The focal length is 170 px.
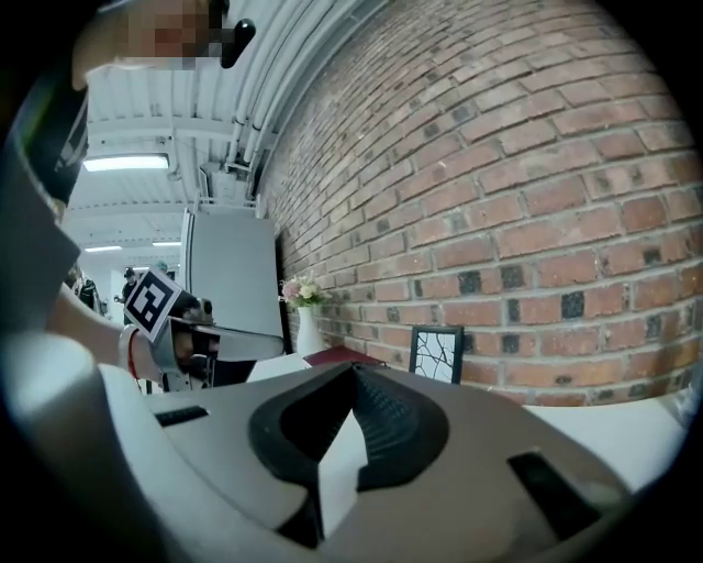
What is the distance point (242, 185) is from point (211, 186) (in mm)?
484

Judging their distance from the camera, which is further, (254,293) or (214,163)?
(214,163)

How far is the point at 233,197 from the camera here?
6.734ft

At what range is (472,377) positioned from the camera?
261 mm

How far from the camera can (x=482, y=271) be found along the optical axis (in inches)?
10.08

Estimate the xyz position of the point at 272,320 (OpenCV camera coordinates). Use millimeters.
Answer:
(-479, 265, 933)

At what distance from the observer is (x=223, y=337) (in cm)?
14.3

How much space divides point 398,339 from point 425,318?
102 mm

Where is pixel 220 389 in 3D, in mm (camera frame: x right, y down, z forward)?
(-54, 46, 49)

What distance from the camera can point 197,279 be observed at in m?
0.686

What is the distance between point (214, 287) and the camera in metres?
0.744

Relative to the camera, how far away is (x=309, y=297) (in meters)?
0.553

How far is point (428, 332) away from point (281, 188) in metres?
1.311

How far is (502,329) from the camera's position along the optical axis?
22.7 cm

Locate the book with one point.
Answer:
[343, 357]

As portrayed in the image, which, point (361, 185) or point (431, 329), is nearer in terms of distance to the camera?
point (431, 329)

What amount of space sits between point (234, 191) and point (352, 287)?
2.568 meters

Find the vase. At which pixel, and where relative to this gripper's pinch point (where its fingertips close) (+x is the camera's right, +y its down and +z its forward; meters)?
[308,329], offset (-0.154, 0.140, 0.479)

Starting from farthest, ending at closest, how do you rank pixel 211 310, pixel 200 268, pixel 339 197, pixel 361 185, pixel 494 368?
pixel 200 268 → pixel 339 197 → pixel 361 185 → pixel 494 368 → pixel 211 310
